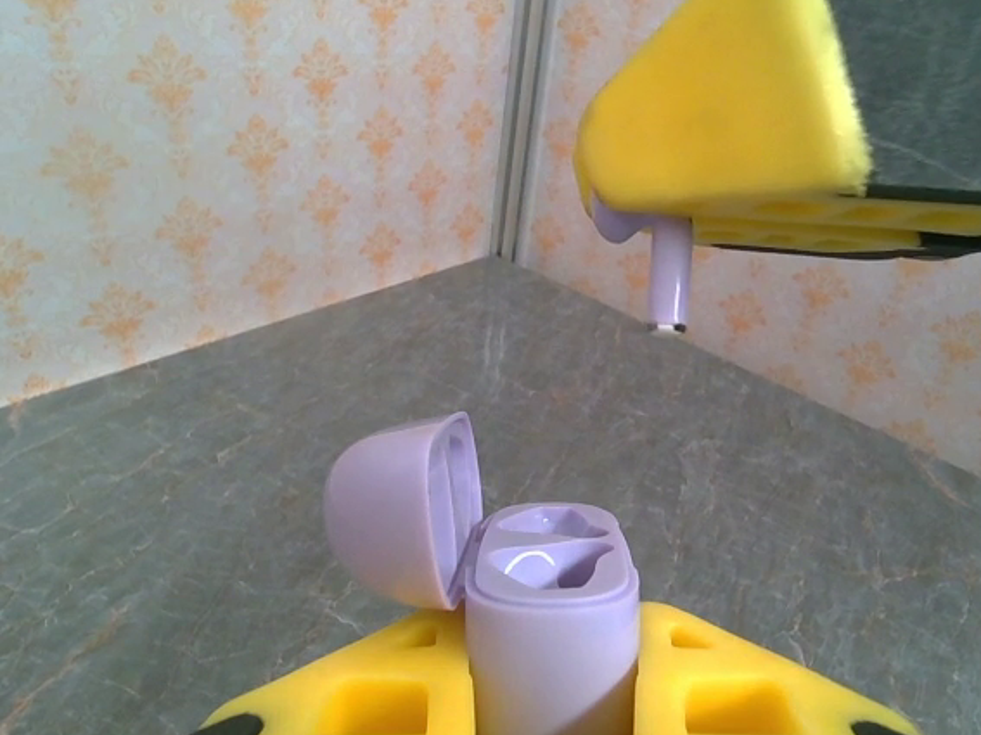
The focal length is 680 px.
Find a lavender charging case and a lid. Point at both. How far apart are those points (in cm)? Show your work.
Lavender charging case: at (544, 576), depth ≈ 7.9 cm
Lid: at (402, 495), depth ≈ 7.2 cm
Gap in the image plane ≈ 1.8 cm
Depth gap = 7.9 - 7.2 = 0.7 cm
Total distance = √(gap in the image plane² + depth gap²) = √(1.8² + 0.7²) = 1.9 cm
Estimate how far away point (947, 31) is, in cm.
7.9
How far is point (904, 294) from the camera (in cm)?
65.2
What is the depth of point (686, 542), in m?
0.492
